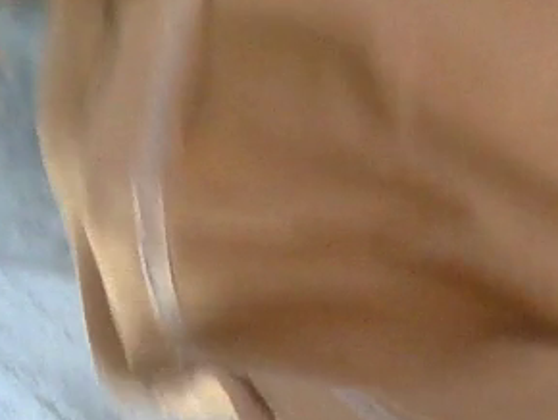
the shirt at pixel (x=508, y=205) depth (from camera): 21 centimeters.
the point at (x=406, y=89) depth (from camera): 21 centimeters.
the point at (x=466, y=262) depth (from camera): 21 centimeters.
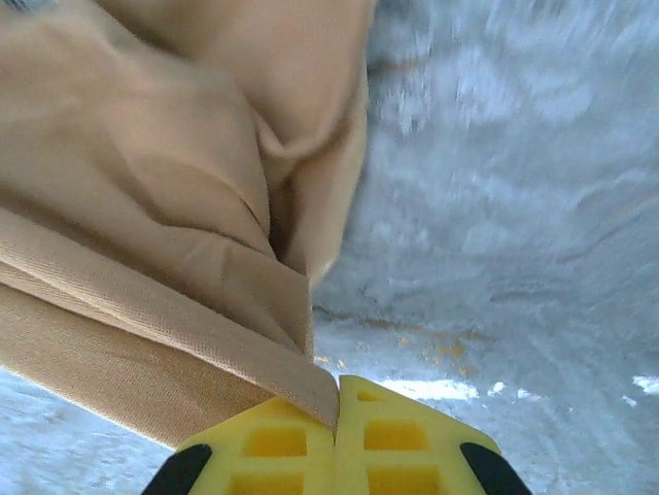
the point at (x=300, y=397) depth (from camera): 7 centimeters.
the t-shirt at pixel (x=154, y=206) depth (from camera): 10 centimeters.
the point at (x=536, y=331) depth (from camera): 11 centimeters.
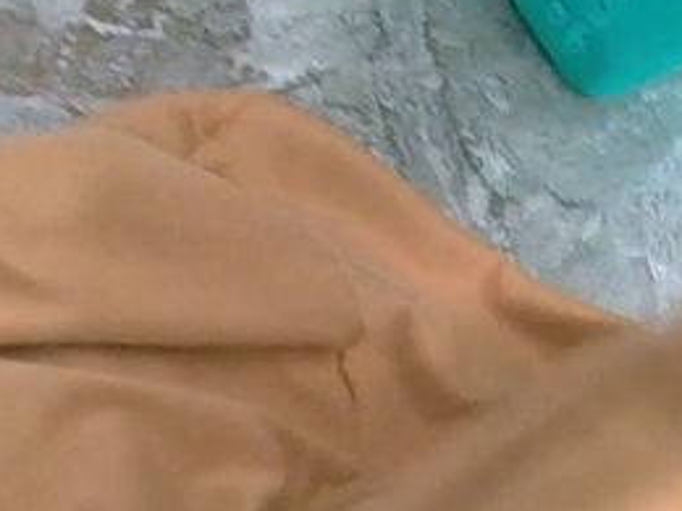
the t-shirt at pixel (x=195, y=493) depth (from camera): 20 centimeters.
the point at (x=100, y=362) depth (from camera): 21 centimeters.
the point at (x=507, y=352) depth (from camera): 29 centimeters.
